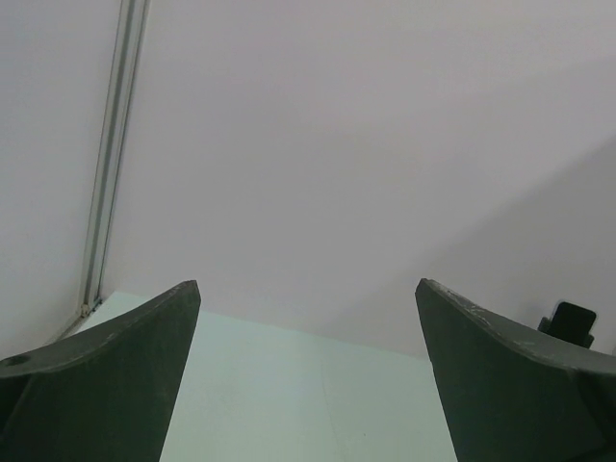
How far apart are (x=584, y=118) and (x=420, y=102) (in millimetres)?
330

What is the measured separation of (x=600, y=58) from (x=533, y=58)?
5.01 inches

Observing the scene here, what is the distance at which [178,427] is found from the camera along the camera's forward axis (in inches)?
19.04

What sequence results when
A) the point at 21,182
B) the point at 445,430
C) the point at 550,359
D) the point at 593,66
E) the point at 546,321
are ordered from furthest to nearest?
1. the point at 546,321
2. the point at 593,66
3. the point at 445,430
4. the point at 21,182
5. the point at 550,359

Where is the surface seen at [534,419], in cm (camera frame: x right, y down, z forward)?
(4.2, 3.5, 7.0)

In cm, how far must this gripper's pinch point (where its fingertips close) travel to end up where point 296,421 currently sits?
48.7

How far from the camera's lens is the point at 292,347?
732mm

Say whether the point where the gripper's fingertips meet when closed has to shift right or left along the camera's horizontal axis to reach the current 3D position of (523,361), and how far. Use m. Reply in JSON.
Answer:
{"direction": "right", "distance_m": 0.044}

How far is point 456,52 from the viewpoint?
0.666 meters

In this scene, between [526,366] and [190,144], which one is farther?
[190,144]

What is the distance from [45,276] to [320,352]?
492 millimetres

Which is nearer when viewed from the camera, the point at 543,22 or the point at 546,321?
the point at 543,22

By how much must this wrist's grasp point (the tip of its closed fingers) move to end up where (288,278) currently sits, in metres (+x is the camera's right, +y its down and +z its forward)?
(-0.045, 0.073, 0.616)

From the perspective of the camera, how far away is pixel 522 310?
834 mm

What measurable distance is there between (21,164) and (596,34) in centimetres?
94.4

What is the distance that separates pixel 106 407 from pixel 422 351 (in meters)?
0.848

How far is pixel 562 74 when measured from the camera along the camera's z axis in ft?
2.267

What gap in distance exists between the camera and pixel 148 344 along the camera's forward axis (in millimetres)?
103

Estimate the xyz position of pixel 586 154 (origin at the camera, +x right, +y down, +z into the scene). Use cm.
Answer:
(54.7, -15.8, 73.9)

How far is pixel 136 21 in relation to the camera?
60.9cm

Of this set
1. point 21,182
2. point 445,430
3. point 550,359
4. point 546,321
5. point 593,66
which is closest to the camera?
point 550,359

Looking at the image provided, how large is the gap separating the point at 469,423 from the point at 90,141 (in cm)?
70.1

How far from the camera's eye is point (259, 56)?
644 millimetres

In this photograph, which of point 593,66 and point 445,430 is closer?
point 445,430

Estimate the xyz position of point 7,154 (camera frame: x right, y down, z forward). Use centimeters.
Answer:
(-35.9, -9.4, 44.0)

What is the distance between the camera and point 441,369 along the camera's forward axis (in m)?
0.120

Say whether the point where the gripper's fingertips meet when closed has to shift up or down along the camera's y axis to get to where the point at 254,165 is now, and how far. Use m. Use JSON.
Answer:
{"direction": "up", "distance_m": 0.145}
